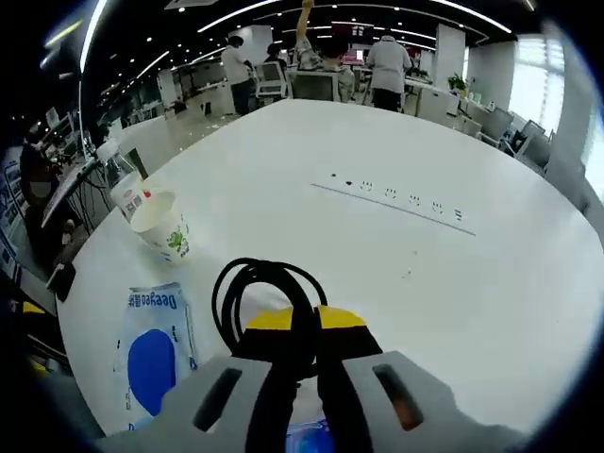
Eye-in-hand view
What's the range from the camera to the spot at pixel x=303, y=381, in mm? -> 135
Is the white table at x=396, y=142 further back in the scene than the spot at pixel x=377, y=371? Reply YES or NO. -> YES.
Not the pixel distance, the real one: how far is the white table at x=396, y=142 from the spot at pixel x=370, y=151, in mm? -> 110
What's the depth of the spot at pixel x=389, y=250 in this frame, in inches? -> 9
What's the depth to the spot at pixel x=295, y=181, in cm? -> 34
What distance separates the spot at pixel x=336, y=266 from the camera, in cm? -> 22
